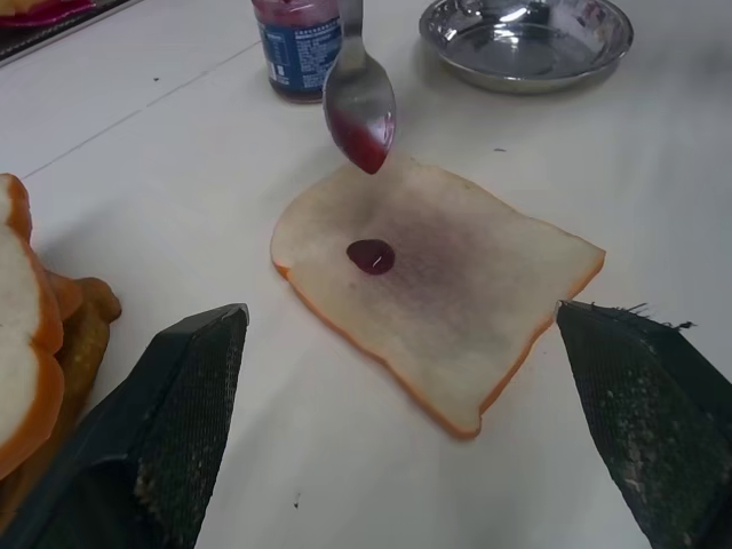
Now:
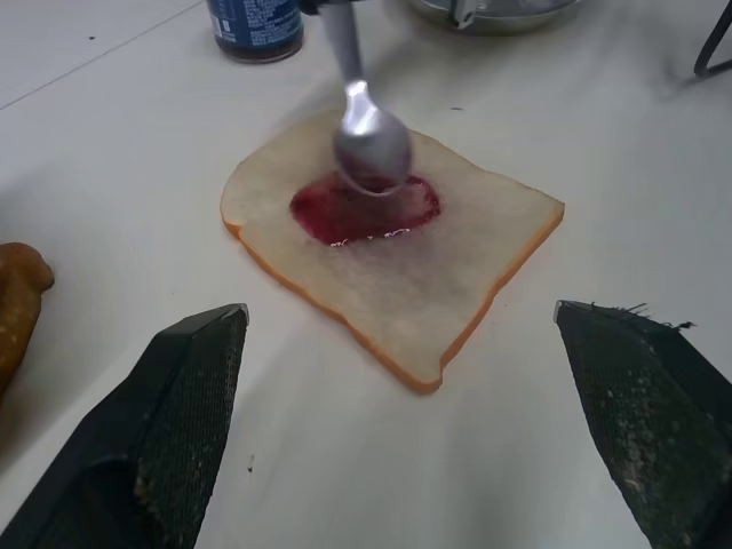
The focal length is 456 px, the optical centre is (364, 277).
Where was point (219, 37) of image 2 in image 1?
[273, 80]
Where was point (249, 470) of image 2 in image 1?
[296, 505]
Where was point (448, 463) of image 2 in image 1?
[484, 511]
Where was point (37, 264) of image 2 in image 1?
[107, 297]
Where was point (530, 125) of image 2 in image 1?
[572, 167]
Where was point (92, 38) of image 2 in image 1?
[156, 79]
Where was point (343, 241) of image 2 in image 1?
[387, 286]
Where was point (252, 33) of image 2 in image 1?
[304, 77]
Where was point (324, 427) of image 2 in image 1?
[364, 467]
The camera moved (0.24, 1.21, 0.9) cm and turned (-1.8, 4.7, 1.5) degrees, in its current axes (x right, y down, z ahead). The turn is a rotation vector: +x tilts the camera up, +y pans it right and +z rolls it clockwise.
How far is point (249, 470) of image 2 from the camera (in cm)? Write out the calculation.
In image 1: (296, 505)
Lens distortion: small
Corrected for the turn = (296, 505) rotated by (1.8, -4.7, -1.5) degrees = (264, 493)
Disparity in y = 493 - 470 = 23 px
Pixels from centre = 493 - 277 = 216 px
Depth = (focal length * move down - pixels from centre * move ahead) / disparity = (456 * 1.21 - 216 * 0.9) / 23 = (551.76 - 194.4) / 23 = 357.36 / 23 = 15.5 cm
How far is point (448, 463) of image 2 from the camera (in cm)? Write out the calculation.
In image 1: (484, 511)
Lens distortion: small
Corrected for the turn = (484, 511) rotated by (1.8, -4.7, -1.5) degrees = (449, 487)
Disparity in y = 487 - 463 = 24 px
Pixels from centre = 487 - 277 = 210 px
Depth = (focal length * move down - pixels from centre * move ahead) / disparity = (456 * 1.21 - 210 * 0.9) / 24 = (551.76 - 189) / 24 = 362.76 / 24 = 15.1 cm
